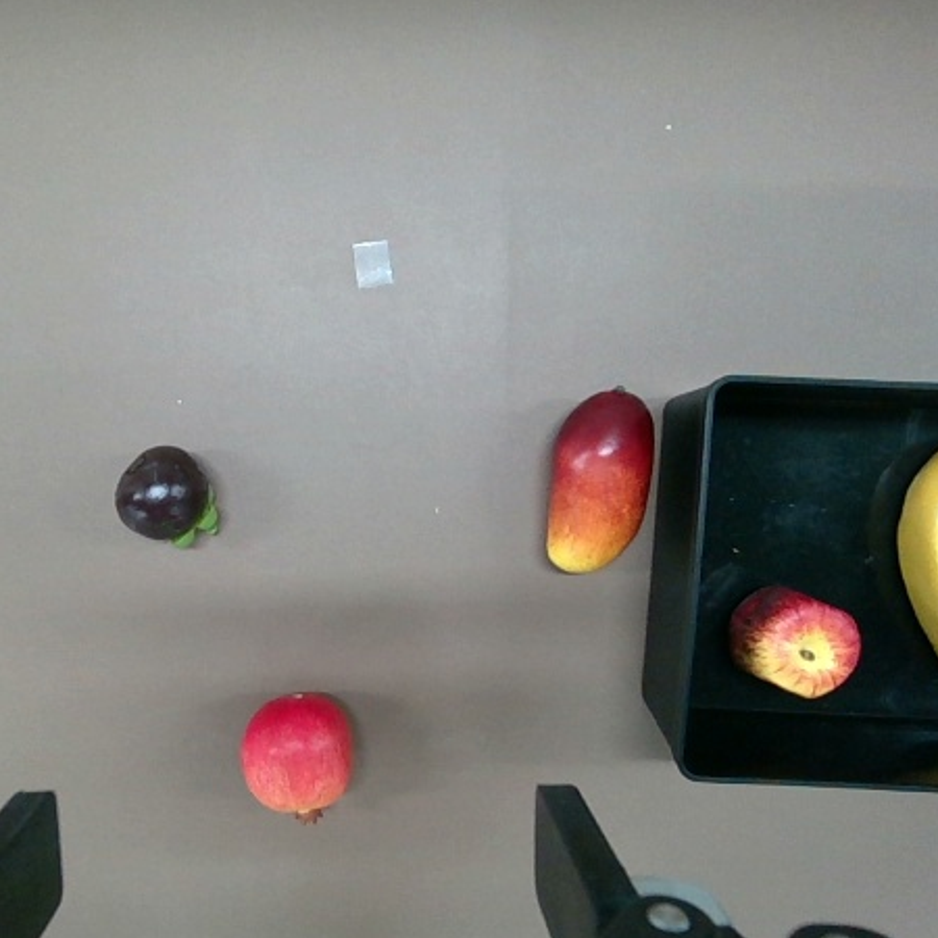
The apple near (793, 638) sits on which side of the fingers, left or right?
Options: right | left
right
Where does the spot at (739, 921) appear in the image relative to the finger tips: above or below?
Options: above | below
below
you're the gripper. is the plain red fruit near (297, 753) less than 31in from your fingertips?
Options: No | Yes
Yes
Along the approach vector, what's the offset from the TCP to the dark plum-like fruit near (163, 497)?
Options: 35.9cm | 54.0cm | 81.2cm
35.9cm
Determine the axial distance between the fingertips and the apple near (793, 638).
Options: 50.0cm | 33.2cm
33.2cm
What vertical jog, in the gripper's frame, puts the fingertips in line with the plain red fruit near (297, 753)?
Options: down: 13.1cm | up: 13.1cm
down: 13.1cm
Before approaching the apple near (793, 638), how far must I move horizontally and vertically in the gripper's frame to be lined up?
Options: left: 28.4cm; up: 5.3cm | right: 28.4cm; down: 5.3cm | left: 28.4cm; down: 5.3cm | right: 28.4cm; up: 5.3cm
right: 28.4cm; down: 5.3cm
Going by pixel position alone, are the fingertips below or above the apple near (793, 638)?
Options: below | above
below
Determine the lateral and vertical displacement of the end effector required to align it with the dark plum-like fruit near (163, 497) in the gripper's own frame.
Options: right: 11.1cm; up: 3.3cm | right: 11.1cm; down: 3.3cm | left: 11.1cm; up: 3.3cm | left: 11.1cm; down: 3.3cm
left: 11.1cm; up: 3.3cm
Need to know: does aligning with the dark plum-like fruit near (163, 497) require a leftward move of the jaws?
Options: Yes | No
Yes
